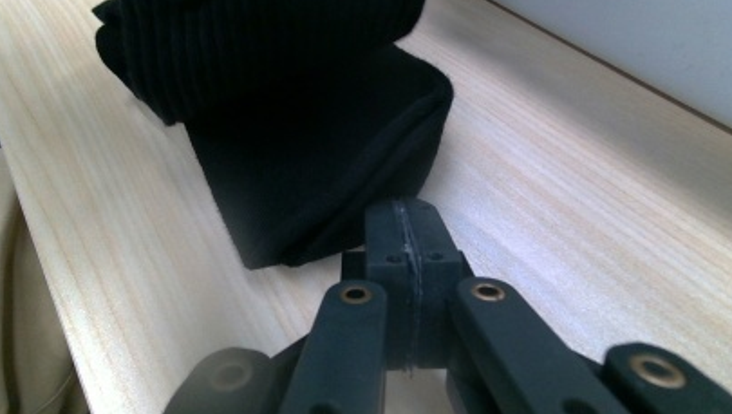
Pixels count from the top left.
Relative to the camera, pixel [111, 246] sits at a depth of 0.128 metres.
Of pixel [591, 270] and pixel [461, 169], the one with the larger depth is pixel [461, 169].
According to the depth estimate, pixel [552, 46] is 0.146 metres from the camera.
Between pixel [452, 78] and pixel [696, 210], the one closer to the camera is pixel [696, 210].
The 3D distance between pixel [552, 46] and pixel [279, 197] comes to 0.117 metres.
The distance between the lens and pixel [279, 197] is 0.101 metres.
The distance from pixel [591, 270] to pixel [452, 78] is 0.081 metres.
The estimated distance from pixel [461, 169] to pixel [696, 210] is 0.064 metres.
